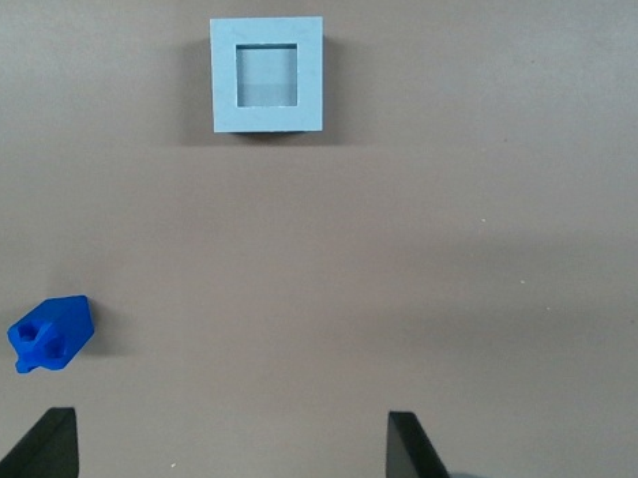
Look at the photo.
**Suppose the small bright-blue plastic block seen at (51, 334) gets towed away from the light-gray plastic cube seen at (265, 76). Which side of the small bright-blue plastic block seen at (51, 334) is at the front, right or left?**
left

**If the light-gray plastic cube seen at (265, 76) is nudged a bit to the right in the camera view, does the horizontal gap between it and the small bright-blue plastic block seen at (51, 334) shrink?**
no

